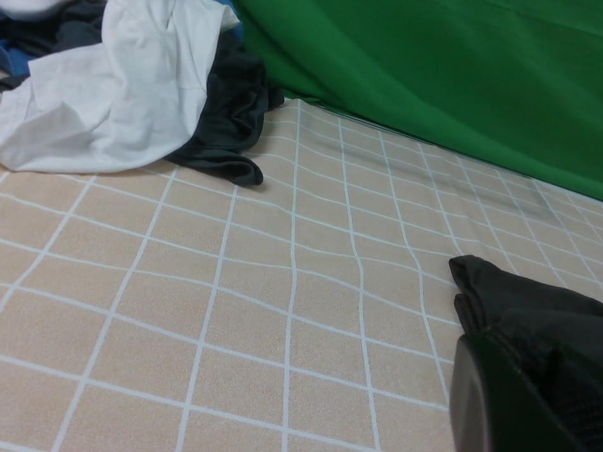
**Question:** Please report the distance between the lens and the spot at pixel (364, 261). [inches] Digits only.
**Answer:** 16.2

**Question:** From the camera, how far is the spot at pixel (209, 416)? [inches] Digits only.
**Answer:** 10.2

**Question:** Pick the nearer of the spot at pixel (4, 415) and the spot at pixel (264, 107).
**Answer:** spot at pixel (4, 415)

